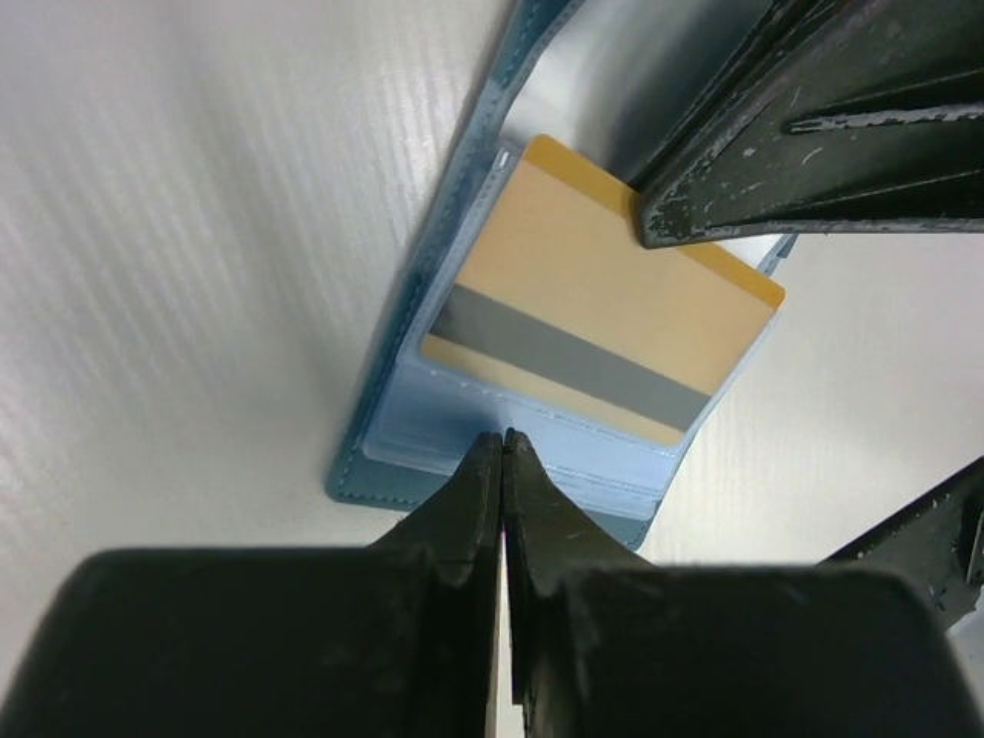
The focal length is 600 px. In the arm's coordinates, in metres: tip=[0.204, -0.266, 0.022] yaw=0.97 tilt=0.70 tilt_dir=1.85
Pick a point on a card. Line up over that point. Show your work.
Card: at (575, 319)
Going straight down, the gripper lands at: (483, 429)
Gap right in the image ≈ 0.017 m
Gap up in the image ≈ 0.032 m
Image right, in the arm's axes = (cos(yaw), sin(yaw)) = (cos(0.97), sin(0.97)) = (0.565, 0.825)
Image up, in the arm's axes = (-sin(yaw), cos(yaw)) = (-0.825, 0.565)
Move = gap right * image right + gap up * image up = 0.017 * (0.565, 0.825) + 0.032 * (-0.825, 0.565) = (-0.017, 0.032) m
Goal = tip + move = (0.204, -0.266) + (-0.017, 0.032) = (0.187, -0.234) m
Length of the move = sqrt((-0.017)^2 + 0.032^2) = 0.036 m
Lined up already (within 0.02 m)? 0.036 >= 0.02, so no
